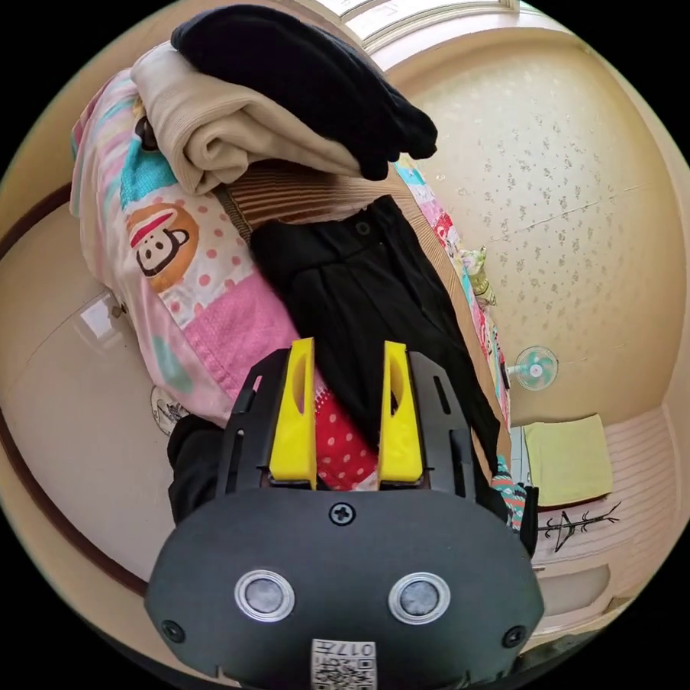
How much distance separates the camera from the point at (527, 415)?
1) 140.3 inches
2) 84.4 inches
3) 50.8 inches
2
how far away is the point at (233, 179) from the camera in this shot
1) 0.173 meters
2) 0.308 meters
1
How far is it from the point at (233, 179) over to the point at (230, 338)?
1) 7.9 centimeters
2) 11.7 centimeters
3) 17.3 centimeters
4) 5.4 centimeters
3
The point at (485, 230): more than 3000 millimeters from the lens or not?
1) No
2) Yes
1
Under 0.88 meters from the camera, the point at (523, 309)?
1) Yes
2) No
2
